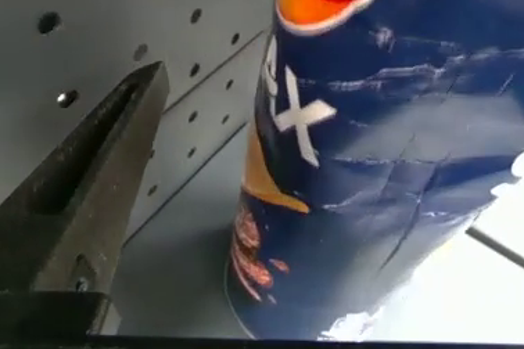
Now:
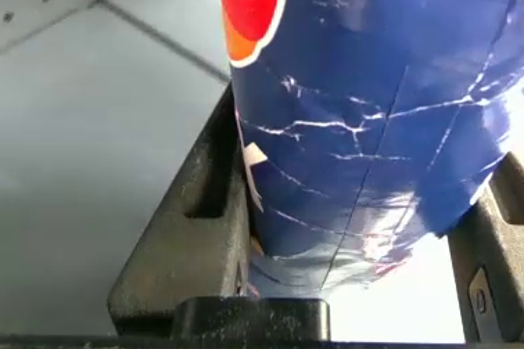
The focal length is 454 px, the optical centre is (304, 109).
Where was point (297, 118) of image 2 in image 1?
on the gripper
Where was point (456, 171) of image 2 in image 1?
on the gripper
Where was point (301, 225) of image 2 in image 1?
on the gripper
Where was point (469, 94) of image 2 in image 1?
moved
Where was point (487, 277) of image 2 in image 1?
on the gripper
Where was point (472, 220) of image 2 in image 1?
on the gripper
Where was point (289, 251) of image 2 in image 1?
on the gripper
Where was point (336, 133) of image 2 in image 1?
on the gripper
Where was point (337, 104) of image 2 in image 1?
on the gripper
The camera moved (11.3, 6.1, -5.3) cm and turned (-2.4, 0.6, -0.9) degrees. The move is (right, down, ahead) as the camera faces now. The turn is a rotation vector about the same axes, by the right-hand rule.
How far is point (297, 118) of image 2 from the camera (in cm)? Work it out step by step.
Same point in image 1: it moves with the camera, so can't triangulate
Depth by eye ≈ 6.5 cm
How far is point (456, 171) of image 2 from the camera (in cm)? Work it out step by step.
Same point in image 1: it moves with the camera, so can't triangulate
Depth by eye ≈ 7.3 cm
